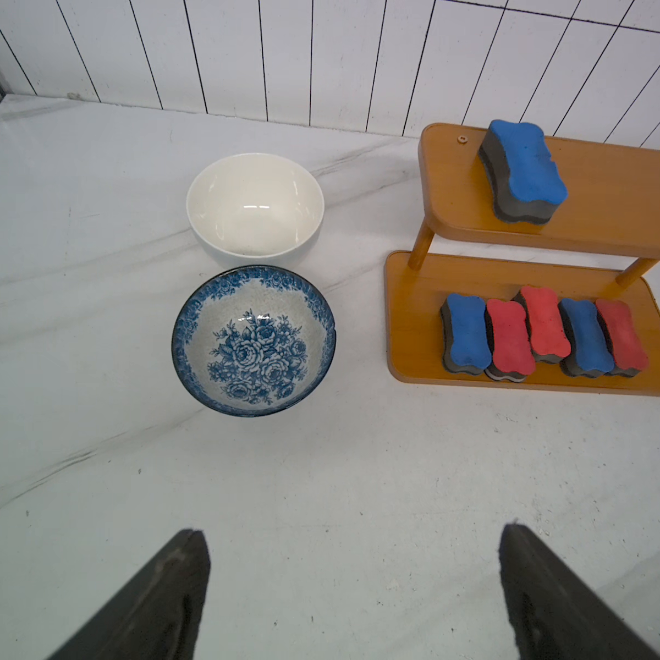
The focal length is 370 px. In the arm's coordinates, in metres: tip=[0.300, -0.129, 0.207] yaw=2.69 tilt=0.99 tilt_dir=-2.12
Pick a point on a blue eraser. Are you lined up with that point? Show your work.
Blue eraser: at (465, 358)
Where the gripper would land, going straight down: (302, 549)
Gap right in the image ~ 0.129 m
Gap up in the image ~ 0.133 m
Image right, in the arm's axes = (cos(yaw), sin(yaw)) = (cos(2.69), sin(2.69)) = (-0.900, 0.436)
Image up, in the arm's axes = (-sin(yaw), cos(yaw)) = (-0.436, -0.900)
Move = gap right * image right + gap up * image up = 0.129 * (-0.900, 0.436) + 0.133 * (-0.436, -0.900) = (-0.174, -0.063) m
Goal = tip + move = (0.300, -0.129) + (-0.174, -0.063) = (0.126, -0.192) m
Length of the move = sqrt((-0.174)**2 + (-0.063)**2) = 0.185 m
Lined up (within 0.02 m)? 0.185 >= 0.02, so no
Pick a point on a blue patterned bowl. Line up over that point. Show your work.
Blue patterned bowl: at (253, 340)
Where the gripper would land, going straight down: (302, 549)
Gap right in the image ~ -0.051 m
Gap up in the image ~ 0.149 m
Image right, in the arm's axes = (cos(yaw), sin(yaw)) = (cos(2.69), sin(2.69)) = (-0.900, 0.436)
Image up, in the arm's axes = (-sin(yaw), cos(yaw)) = (-0.436, -0.900)
Move = gap right * image right + gap up * image up = -0.051 * (-0.900, 0.436) + 0.149 * (-0.436, -0.900) = (-0.019, -0.156) m
Goal = tip + move = (0.300, -0.129) + (-0.019, -0.156) = (0.281, -0.285) m
Length of the move = sqrt((-0.019)**2 + (-0.156)**2) = 0.157 m
Lined up to begin with (within 0.02 m)? 0.157 >= 0.02, so no
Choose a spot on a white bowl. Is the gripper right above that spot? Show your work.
White bowl: at (256, 200)
Where the gripper would land, going straight down: (302, 549)
Gap right in the image ~ -0.061 m
Gap up in the image ~ 0.285 m
Image right, in the arm's axes = (cos(yaw), sin(yaw)) = (cos(2.69), sin(2.69)) = (-0.900, 0.436)
Image up, in the arm's axes = (-sin(yaw), cos(yaw)) = (-0.436, -0.900)
Move = gap right * image right + gap up * image up = -0.061 * (-0.900, 0.436) + 0.285 * (-0.436, -0.900) = (-0.069, -0.283) m
Goal = tip + move = (0.300, -0.129) + (-0.069, -0.283) = (0.231, -0.412) m
Length of the move = sqrt((-0.069)**2 + (-0.283)**2) = 0.291 m
Lined up (within 0.02 m)? 0.291 >= 0.02, so no
